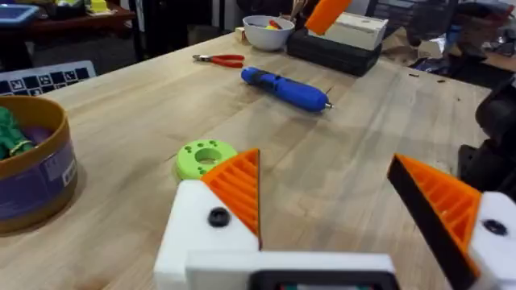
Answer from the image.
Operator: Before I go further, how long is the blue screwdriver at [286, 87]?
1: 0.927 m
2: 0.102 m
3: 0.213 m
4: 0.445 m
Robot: 3
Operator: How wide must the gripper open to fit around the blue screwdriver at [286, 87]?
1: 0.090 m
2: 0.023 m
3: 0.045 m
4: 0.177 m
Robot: 3
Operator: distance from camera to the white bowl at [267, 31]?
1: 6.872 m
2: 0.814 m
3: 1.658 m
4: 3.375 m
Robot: 2
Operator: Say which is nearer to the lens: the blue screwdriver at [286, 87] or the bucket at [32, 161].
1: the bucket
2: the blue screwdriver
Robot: 1
